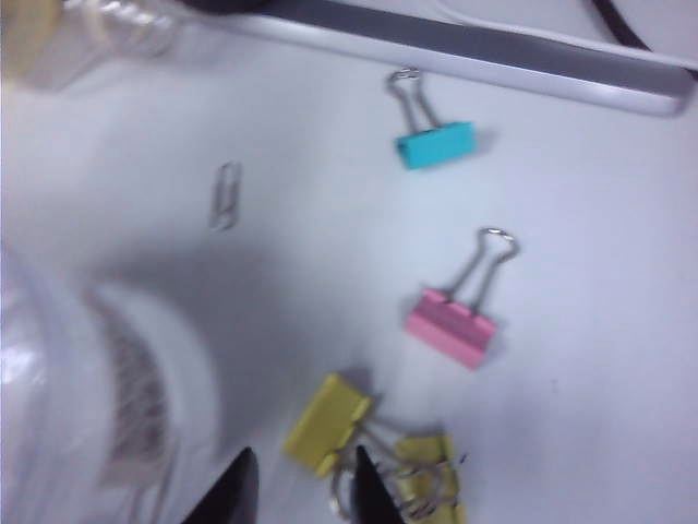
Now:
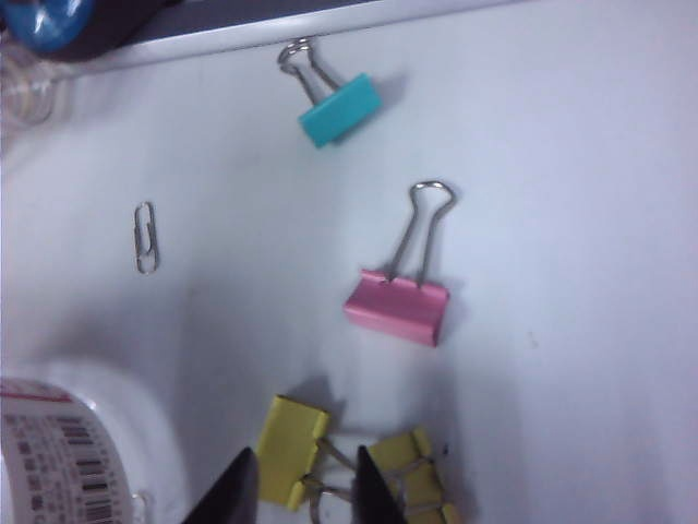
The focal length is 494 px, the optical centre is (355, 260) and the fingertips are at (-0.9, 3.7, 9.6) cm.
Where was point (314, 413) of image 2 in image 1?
[357, 398]
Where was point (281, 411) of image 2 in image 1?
[334, 388]
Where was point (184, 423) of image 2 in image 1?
[229, 375]
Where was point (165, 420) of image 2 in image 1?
[211, 367]
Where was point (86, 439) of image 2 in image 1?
[148, 365]
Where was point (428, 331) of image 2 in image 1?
[471, 354]
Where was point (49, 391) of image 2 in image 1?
[102, 309]
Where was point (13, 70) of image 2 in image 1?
out of view
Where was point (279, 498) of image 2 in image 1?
[312, 463]
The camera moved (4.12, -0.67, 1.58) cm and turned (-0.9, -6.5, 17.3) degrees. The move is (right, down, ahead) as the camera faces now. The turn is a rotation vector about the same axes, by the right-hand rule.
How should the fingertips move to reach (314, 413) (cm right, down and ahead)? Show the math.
Same point in image 1: (357, 398)
Lens distortion: small
Without the rotation = (357, 398) rotated by (0.9, 6.5, -17.3) degrees = (453, 376)
Shift in x = 453 - 314 = 139 px
Pixels from centre = 453 - 355 = 98 px
Depth = (focal length * move right - pixels from centre * move ahead) / shift = (494 * 4.12 - 98 * 1.58) / 139 = (2035.28 - 154.84) / 139 = 1880.44 / 139 = 13.5 cm
Right of the camera = (x - centre x) * depth / focal length = (314 - 355) * 13.5 / 494 = -1.1 cm
Down from the camera = (y - centre y) * depth / focal length = (413 - 260) * 13.5 / 494 = 4.2 cm
Offset = (right, down, depth) - fingertips = (-1.1, 4.2, 13.5) - (-0.9, 3.7, 9.6) = (-0.2, 0.5, 3.9) cm
Would the fingertips close on that exact spot? no
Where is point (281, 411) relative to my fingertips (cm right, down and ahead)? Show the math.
Same point in image 1: (334, 388)
Lens distortion: small
Without the rotation = (334, 388) rotated by (0.9, 6.5, -17.3) degrees = (427, 373)
Shift in x = 427 - 281 = 146 px
Pixels from centre = 427 - 355 = 72 px
Depth = (focal length * move right - pixels from centre * move ahead) / shift = (494 * 4.12 - 72 * 1.58) / 146 = (2035.28 - 113.76) / 146 = 1921.52 / 146 = 13.2 cm
Right of the camera = (x - centre x) * depth / focal length = (281 - 355) * 13.2 / 494 = -2.0 cm
Down from the camera = (y - centre y) * depth / focal length = (411 - 260) * 13.2 / 494 = 4.0 cm
Offset = (right, down, depth) - fingertips = (-2.0, 4.0, 13.2) - (-0.9, 3.7, 9.6) = (-1.1, 0.3, 3.6) cm
Would the fingertips close on that exact spot? no
